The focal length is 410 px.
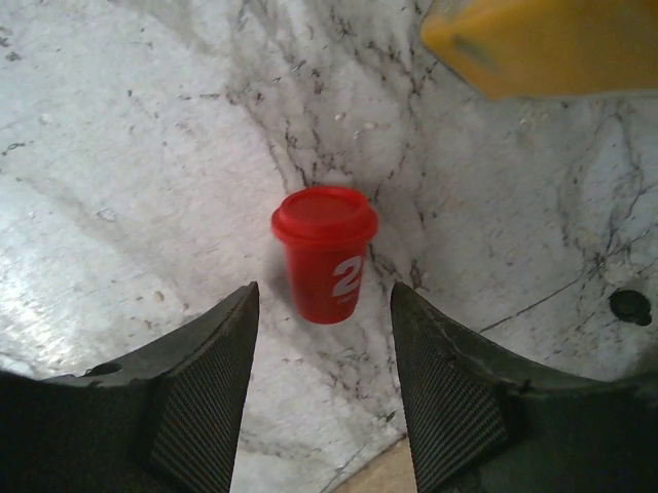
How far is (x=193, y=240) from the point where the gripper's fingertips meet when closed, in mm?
51

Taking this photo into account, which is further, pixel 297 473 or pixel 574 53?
pixel 297 473

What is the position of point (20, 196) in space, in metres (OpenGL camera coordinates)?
(-0.106, 0.018, -0.136)

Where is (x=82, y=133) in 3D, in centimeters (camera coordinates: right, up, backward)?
(-8.3, 3.9, -13.4)

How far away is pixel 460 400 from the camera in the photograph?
0.247ft

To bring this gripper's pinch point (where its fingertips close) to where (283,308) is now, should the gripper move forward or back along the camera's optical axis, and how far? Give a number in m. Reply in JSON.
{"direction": "forward", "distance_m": 0.019}

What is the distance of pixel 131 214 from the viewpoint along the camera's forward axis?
0.475 ft

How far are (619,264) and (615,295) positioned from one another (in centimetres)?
1.5

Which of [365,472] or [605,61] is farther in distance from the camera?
[365,472]

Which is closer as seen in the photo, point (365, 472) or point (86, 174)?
point (86, 174)

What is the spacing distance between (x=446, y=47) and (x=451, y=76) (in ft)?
0.066

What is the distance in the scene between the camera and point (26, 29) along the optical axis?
122 mm

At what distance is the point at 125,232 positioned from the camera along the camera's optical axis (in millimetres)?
147

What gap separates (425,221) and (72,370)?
0.155 metres

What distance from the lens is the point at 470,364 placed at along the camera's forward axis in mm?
79

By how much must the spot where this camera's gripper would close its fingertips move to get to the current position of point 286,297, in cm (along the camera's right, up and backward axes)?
(-1.3, -0.2, -1.8)

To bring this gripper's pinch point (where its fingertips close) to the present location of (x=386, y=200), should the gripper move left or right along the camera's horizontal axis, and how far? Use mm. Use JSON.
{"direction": "right", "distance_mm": 27}

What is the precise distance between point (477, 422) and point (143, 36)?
0.142 meters

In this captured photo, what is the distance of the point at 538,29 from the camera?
9.2cm

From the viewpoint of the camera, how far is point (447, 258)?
0.574 ft

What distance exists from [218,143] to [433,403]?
0.109 m

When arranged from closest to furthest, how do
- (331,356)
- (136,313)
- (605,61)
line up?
(605,61) → (136,313) → (331,356)

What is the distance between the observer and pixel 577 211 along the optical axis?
0.588 feet

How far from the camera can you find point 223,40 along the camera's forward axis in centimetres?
13.2

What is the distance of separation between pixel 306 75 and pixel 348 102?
0.057 ft

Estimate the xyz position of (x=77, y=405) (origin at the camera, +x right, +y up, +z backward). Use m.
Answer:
(-0.028, -0.017, -0.044)

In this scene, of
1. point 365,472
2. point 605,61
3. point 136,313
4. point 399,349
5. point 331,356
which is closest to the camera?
point 605,61
